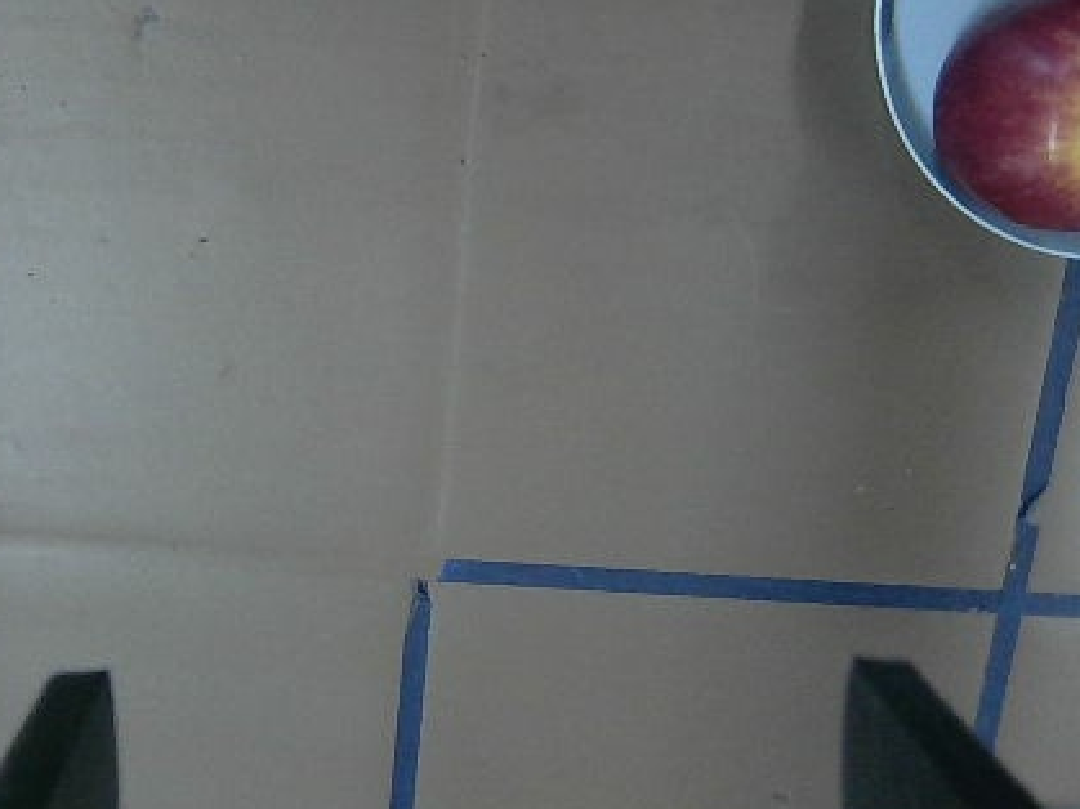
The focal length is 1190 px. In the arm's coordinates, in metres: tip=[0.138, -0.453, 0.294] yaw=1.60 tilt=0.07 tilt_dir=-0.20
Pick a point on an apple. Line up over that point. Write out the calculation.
Apple: pixel (1068, 101)
Where the gripper would land: (431, 291)
Gap right in the picture: about 0.194 m
Gap up in the picture: about 0.071 m
Picture right, in the arm's axes = (cos(yaw), sin(yaw)) = (cos(1.60), sin(1.60)) = (-0.029, 1.000)
Picture up, in the arm's axes = (-sin(yaw), cos(yaw)) = (-1.000, -0.029)
Move = gap right * picture right + gap up * picture up = 0.194 * (-0.029, 1.000) + 0.071 * (-1.000, -0.029) = (-0.077, 0.192) m
Target = tip + move = (0.138, -0.453) + (-0.077, 0.192) = (0.061, -0.261) m
Length of the move = sqrt((-0.077)^2 + 0.192^2) = 0.207 m
Lined up to begin with (within 0.02 m)? 0.207 >= 0.02, so no
